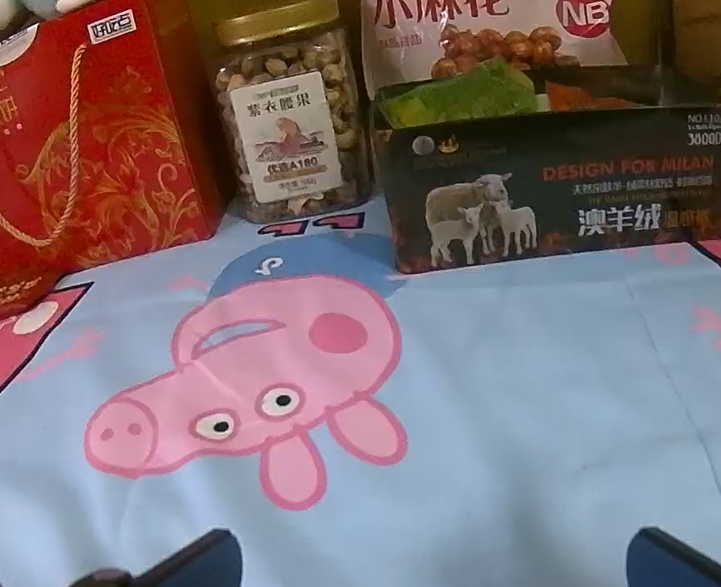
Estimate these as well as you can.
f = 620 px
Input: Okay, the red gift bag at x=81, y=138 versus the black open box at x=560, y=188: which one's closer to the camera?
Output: black open box
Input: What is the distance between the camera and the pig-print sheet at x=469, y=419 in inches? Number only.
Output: 9.4
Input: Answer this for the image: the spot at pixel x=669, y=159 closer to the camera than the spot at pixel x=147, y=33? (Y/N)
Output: Y.
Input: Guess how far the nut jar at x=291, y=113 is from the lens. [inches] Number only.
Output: 15.8
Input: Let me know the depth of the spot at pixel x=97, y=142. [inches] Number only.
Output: 15.8
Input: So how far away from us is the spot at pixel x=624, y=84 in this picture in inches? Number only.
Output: 15.6
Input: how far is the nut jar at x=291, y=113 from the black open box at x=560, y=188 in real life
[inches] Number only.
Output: 7.4
